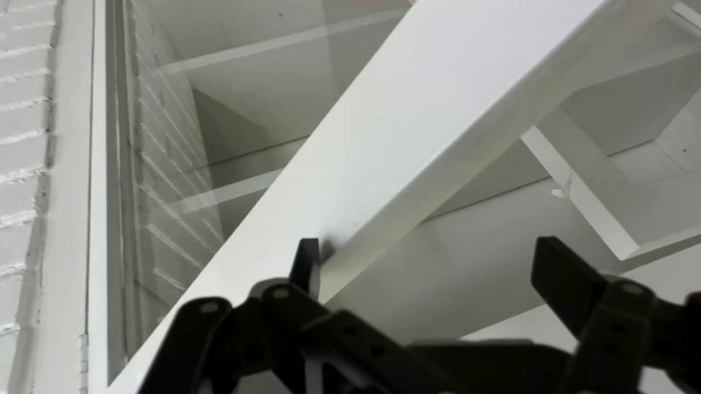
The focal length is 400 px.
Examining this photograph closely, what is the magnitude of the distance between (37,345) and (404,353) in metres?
0.44

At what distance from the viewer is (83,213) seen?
19.13 inches

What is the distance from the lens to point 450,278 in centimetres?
77.5

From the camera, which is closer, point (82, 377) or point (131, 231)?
point (82, 377)

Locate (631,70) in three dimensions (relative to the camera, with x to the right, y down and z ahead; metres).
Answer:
(0.437, -0.203, 0.633)

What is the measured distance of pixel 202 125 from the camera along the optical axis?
32.99 inches

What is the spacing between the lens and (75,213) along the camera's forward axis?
487mm

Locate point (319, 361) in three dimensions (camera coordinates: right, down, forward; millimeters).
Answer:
(-8, 38, 94)

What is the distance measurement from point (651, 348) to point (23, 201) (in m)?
0.63

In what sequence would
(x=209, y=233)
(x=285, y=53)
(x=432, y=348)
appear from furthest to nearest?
(x=285, y=53)
(x=209, y=233)
(x=432, y=348)

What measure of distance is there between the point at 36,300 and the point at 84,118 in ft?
0.94

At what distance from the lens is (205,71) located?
2.435 feet

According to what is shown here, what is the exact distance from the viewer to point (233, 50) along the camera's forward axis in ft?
2.47

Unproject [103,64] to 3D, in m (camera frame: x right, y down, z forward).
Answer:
(-0.394, -0.212, 0.632)

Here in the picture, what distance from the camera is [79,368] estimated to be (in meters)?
0.36

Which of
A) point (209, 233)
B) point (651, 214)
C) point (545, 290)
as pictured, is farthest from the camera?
point (209, 233)

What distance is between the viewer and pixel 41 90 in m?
0.63

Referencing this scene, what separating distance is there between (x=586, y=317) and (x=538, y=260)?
0.111ft

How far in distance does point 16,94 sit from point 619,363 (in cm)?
81.7

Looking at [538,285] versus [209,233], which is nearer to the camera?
[538,285]

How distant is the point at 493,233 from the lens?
84.1 cm

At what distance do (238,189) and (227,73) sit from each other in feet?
1.02
